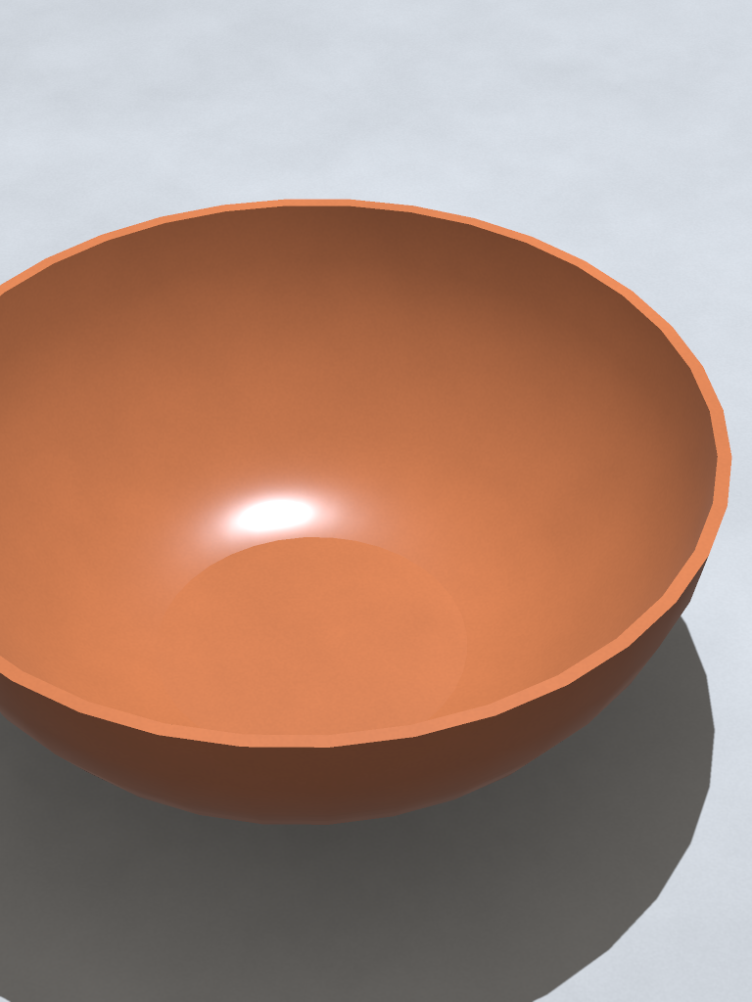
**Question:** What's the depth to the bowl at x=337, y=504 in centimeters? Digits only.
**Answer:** 51.4

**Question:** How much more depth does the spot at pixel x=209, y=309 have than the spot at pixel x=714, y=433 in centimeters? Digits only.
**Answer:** 7.4

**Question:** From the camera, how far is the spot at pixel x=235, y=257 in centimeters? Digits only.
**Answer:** 51.0

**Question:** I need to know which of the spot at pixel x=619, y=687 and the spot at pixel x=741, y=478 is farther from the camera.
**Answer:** spot at pixel x=741, y=478

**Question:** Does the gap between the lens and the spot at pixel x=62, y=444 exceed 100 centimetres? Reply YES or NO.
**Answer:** NO.

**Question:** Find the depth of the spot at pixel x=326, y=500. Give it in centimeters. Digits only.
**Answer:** 51.5

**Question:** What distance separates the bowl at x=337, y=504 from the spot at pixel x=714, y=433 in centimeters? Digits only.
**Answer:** 11.3

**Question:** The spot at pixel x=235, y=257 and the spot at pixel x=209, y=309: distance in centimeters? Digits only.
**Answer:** 1.5

